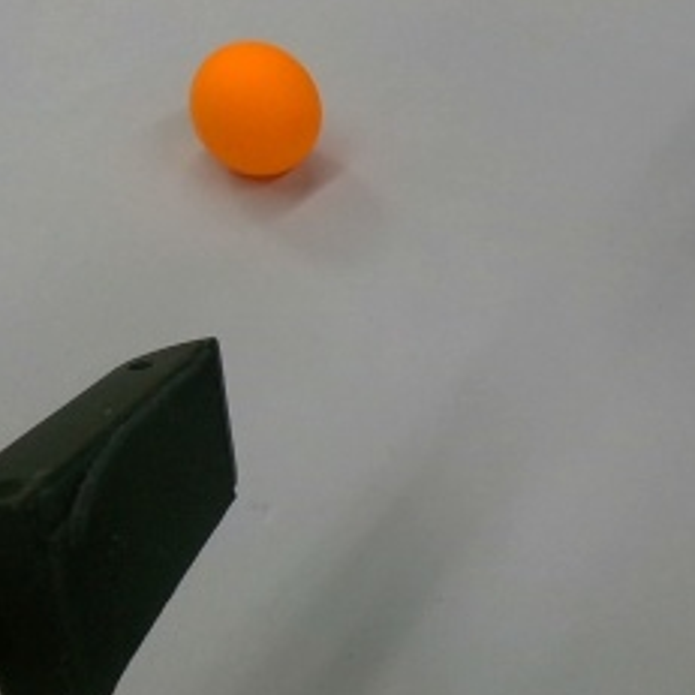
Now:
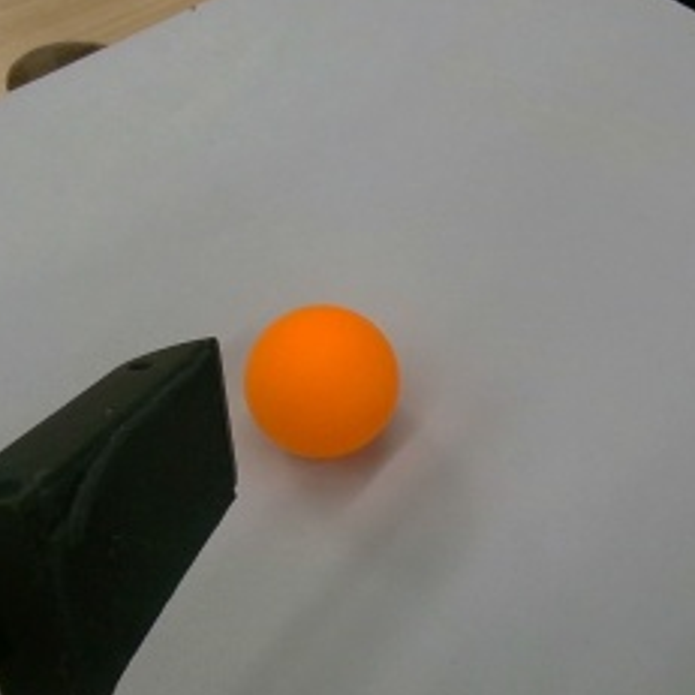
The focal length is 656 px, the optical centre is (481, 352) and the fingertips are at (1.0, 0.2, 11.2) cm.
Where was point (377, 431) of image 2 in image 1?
[306, 153]
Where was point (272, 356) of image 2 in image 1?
[209, 82]
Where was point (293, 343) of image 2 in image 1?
[227, 64]
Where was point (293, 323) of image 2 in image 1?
[225, 56]
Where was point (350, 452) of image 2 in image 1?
[281, 172]
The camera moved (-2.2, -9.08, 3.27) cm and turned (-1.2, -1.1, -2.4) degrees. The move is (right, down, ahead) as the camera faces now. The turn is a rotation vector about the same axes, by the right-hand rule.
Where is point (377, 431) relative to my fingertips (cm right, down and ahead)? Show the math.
Match in image 1: (306, 153)
Lens distortion: small
With the camera's turn undone = (306, 153) rotated by (1.2, 1.1, 2.4) degrees = (327, 132)
Shift in y = 132 − 431 = -299 px
Pixels from centre = 132 − 352 = -220 px
Depth = (focal length × move down − pixels from centre × move ahead) ÷ shift = (656 × (-9.08) − (-220) × 3.27) ÷ (-299) = (-5956.48 − (-719.4)) ÷ (-299) = -5237.08 ÷ (-299) = 17.5 cm
Right of the camera = (x − centre x) × depth ÷ focal length = (377 − 481) × 17.5 ÷ 656 = -2.8 cm
Down from the camera = (y − centre y) × depth ÷ focal length = (431 − 352) × 17.5 ÷ 656 = 2.1 cm
From the fingertips = (right, down, depth) − fingertips = (-2.8, 2.1, 17.5) − (1.0, 0.2, 11.2) = (-3.8, 1.9, 6.3) cm
Would closing now pinch that exact spot? no
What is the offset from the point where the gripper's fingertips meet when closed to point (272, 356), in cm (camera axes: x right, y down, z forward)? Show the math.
Match in image 1: (209, 82)
Lens distortion: small
With the camera's turn undone = (209, 82) rotated by (1.2, 1.1, 2.4) degrees = (233, 57)
Shift in y = 57 − 356 = -299 px
Pixels from centre = 57 − 352 = -295 px
Depth = (focal length × move down − pixels from centre × move ahead) ÷ shift = (656 × (-9.08) − (-295) × 3.27) ÷ (-299) = (-5956.48 − (-964.65)) ÷ (-299) = -4991.83 ÷ (-299) = 16.7 cm
Right of the camera = (x − centre x) × depth ÷ focal length = (272 − 481) × 16.7 ÷ 656 = -5.3 cm
Down from the camera = (y − centre y) × depth ÷ focal length = (356 − 352) × 16.7 ÷ 656 = 0.1 cm
From the fingertips = (right, down, depth) − fingertips = (-5.3, 0.1, 16.7) − (1.0, 0.2, 11.2) = (-6.3, -0.1, 5.5) cm
Would closing now pinch that exact spot? no
